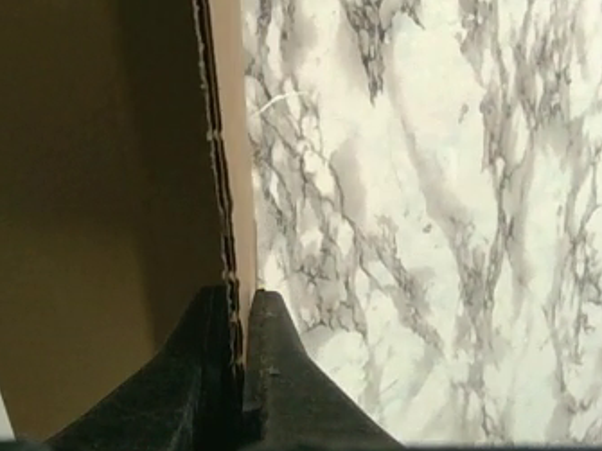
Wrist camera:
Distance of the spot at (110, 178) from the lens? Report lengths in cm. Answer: 16.8 centimeters
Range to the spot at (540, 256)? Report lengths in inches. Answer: 24.2 inches
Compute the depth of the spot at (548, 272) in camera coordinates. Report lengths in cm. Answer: 63.0 centimeters
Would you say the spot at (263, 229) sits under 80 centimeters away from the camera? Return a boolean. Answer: true
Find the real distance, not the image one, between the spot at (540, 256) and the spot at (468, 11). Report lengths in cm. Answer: 21.4 centimeters
